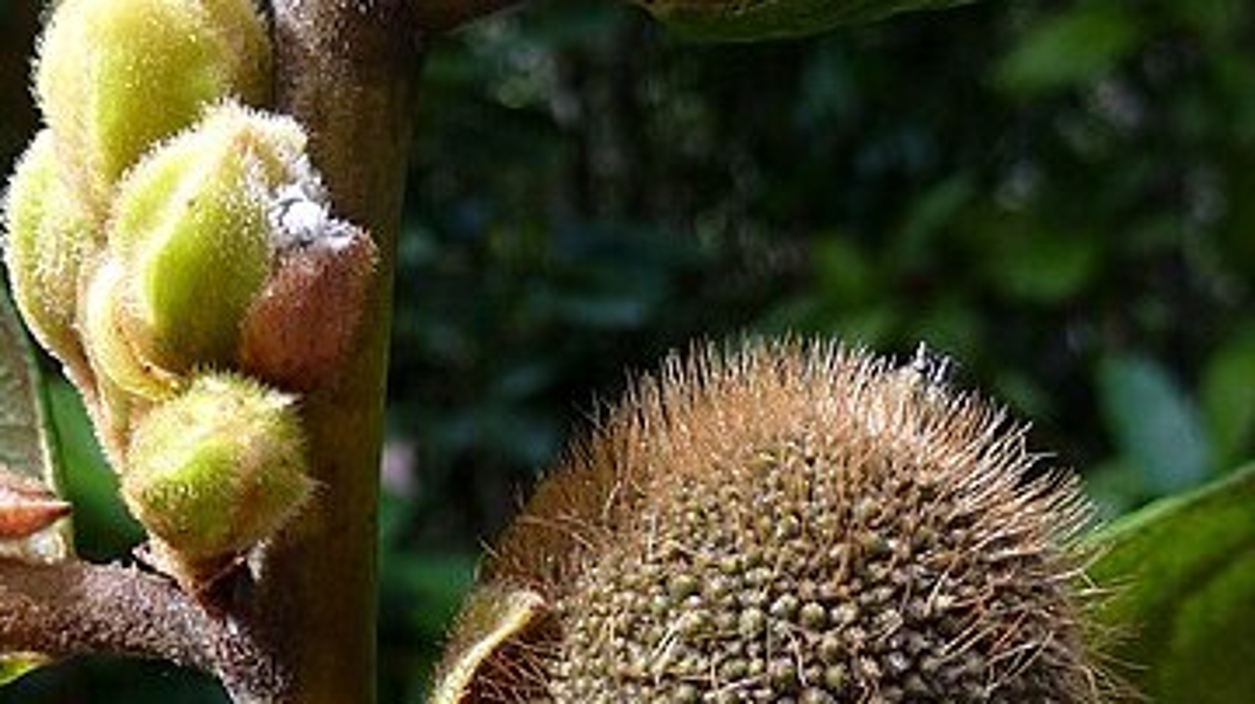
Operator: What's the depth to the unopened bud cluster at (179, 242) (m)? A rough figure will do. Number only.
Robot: 0.15
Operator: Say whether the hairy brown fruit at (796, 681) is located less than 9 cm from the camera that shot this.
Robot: no
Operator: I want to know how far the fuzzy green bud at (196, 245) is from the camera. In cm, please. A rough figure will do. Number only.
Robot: 15
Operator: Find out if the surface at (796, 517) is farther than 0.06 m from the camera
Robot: yes
